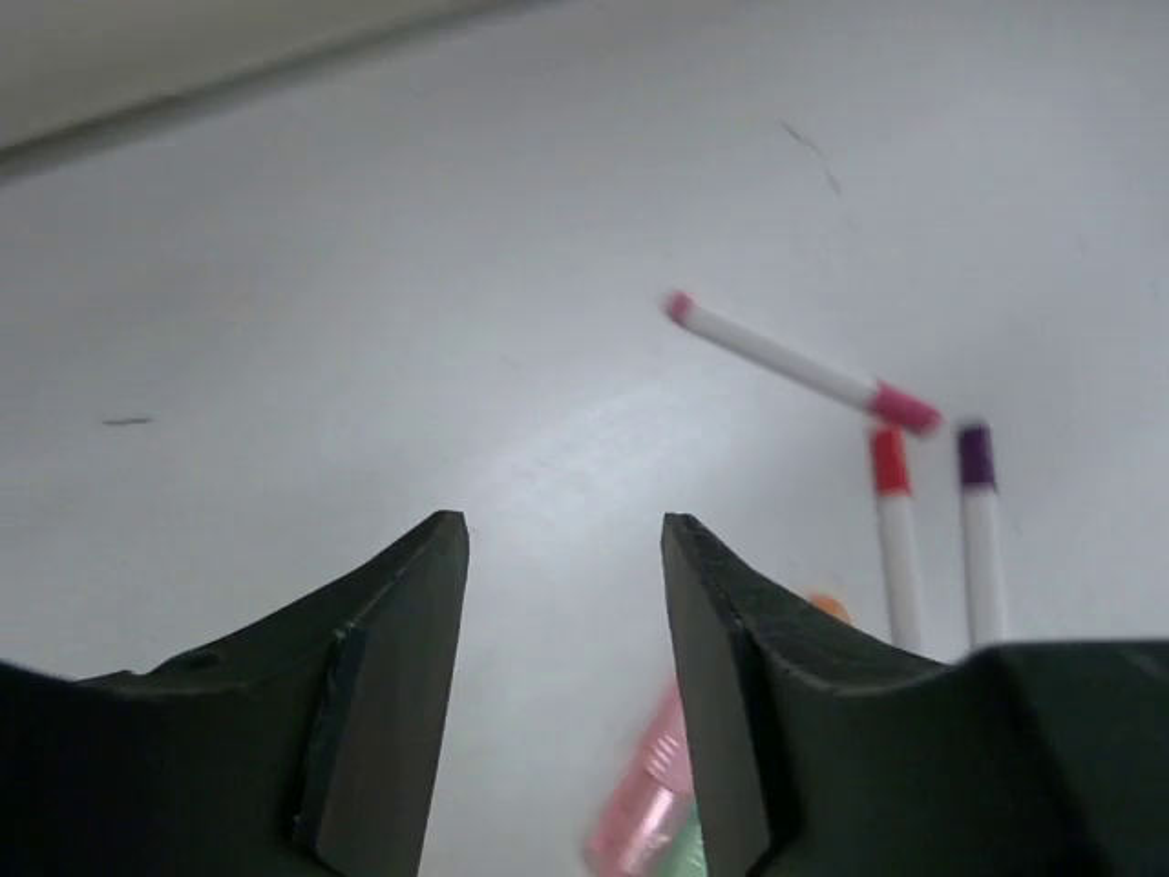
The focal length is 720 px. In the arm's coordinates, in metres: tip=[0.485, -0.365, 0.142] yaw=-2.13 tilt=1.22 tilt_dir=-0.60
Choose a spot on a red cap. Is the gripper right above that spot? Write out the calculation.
Red cap: pixel (886, 443)
Spot straight below the gripper: (541, 599)
Offset right in the image ≈ 0.140 m
Offset up in the image ≈ 0.064 m
Image right, in the arm's axes = (cos(yaw), sin(yaw)) = (cos(-2.13), sin(-2.13)) = (-0.531, -0.848)
Image up, in the arm's axes = (-sin(yaw), cos(yaw)) = (0.848, -0.531)
Move = offset right × image right + offset up × image up = 0.140 × (-0.531, -0.848) + 0.064 × (0.848, -0.531) = (-0.020, -0.153) m
Target = tip + move = (0.485, -0.365) + (-0.020, -0.153) = (0.465, -0.518) m
Distance to move = √((-0.020)² + (-0.153)²) = 0.154 m
Lined up (within 0.02 m)? 0.154 ≥ 0.02, so no
